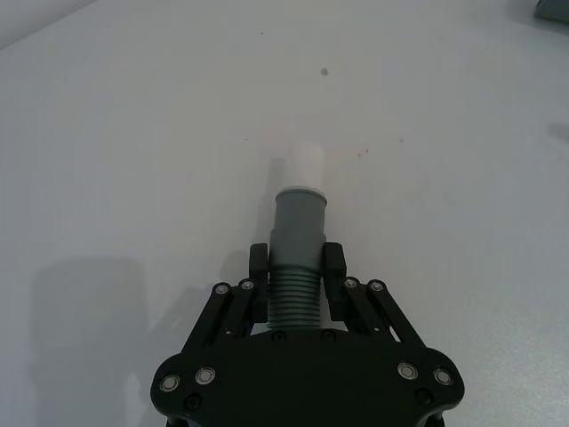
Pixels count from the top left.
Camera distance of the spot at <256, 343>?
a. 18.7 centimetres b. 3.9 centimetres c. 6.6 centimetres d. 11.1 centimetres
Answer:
d.
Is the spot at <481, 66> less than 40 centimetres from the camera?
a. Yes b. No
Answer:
a.
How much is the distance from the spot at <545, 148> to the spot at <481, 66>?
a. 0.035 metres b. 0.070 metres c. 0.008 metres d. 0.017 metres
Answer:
b.
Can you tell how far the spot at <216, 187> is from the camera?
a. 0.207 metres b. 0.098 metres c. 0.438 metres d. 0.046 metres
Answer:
a.
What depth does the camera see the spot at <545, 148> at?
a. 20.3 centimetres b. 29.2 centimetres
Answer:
a.
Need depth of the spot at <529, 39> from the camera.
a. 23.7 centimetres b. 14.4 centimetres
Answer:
a.
